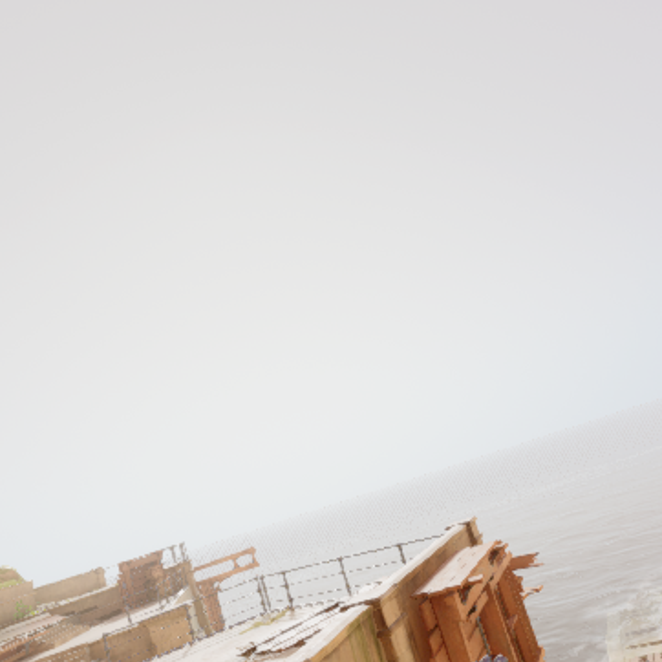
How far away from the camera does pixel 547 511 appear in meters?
75.9

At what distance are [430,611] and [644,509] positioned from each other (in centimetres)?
5781

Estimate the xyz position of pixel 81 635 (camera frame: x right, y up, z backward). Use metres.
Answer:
(-9.33, -11.56, -22.13)

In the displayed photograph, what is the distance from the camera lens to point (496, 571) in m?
10.1

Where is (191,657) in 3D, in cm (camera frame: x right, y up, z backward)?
(-318, -758, -1339)

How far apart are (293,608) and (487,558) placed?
7.97 m

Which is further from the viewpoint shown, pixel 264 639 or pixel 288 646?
pixel 264 639

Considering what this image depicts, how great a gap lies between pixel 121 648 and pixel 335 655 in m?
16.3

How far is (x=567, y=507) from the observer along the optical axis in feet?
240

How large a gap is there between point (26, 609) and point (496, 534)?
5761 centimetres

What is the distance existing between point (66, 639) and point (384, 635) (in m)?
19.9

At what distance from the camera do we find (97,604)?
85.4ft

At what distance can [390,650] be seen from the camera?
639cm

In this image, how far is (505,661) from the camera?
12.6 feet

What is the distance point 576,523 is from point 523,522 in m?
14.6

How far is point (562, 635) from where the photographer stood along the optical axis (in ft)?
94.7

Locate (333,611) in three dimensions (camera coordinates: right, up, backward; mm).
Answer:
(114, -6176, -12546)

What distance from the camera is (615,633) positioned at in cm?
2419

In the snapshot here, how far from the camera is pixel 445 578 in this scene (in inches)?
302
